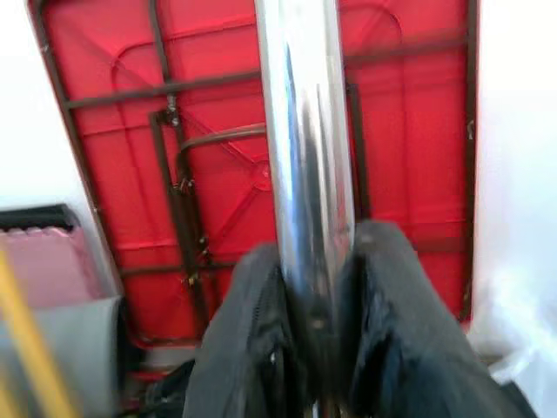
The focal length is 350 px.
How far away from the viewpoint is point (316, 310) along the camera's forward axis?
0.07 meters

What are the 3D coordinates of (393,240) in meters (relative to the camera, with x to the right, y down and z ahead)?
(0.024, 0.008, 0.075)

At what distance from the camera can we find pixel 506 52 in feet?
2.43

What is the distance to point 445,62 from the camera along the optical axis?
2.298 feet

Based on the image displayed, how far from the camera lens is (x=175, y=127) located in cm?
78.1

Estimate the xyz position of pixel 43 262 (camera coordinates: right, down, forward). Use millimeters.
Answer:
(-610, 149, 908)

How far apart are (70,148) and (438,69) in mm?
864

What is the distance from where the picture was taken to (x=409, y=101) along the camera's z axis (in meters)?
0.72

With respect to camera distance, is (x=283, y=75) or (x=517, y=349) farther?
(x=517, y=349)

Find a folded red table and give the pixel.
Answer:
[218, 131]

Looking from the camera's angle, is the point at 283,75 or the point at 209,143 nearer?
the point at 283,75

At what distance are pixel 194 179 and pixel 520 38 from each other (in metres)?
0.75

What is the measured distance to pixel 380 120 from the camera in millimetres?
734

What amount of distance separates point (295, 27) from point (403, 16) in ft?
2.45

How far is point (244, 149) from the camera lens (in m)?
0.78

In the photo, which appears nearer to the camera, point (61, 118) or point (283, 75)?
point (283, 75)

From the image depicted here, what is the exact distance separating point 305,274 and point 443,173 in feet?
2.48

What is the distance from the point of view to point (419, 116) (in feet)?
2.38
